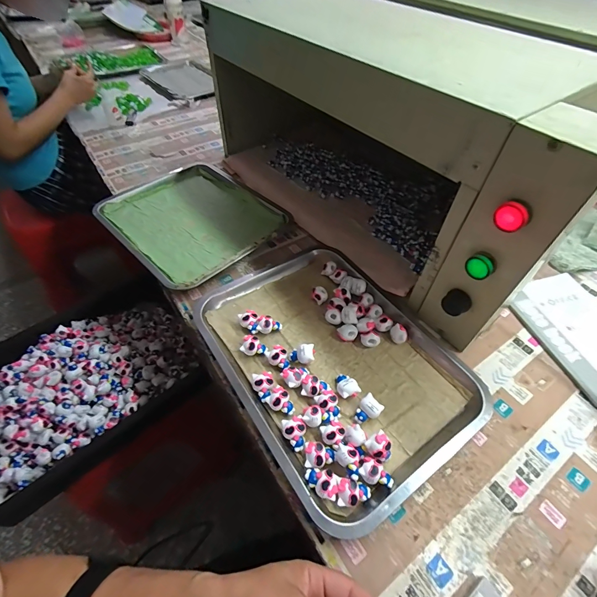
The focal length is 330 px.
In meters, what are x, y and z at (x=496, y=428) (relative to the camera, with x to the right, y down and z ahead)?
(0.237, 0.156, 0.394)

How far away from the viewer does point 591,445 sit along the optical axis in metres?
0.385

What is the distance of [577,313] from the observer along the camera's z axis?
49.5cm

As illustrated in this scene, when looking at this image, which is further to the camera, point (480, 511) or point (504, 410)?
point (504, 410)

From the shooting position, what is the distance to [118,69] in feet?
3.796

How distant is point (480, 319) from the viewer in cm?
40.3

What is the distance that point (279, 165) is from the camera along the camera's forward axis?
2.386ft

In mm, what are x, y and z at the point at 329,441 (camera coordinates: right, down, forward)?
(34, 157, 361)

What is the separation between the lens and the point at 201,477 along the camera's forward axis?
863 mm

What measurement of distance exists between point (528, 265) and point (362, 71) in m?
0.368

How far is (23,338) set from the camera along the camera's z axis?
2.103 feet

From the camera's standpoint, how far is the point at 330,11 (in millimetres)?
529

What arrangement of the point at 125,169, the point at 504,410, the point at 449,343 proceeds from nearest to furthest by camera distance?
the point at 504,410 → the point at 449,343 → the point at 125,169

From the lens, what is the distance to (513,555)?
0.319 meters

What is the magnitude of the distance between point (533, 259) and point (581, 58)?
0.894 ft

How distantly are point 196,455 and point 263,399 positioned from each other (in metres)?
0.563

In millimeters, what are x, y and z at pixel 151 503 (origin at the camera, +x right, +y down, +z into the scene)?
(-356, 496, 795)

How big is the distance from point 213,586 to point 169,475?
0.644 m

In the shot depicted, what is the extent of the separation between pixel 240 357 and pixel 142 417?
10.04 inches

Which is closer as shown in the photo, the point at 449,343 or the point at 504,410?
the point at 504,410

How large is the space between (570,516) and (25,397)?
77.5cm

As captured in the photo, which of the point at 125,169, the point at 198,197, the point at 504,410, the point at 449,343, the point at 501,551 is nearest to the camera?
the point at 501,551
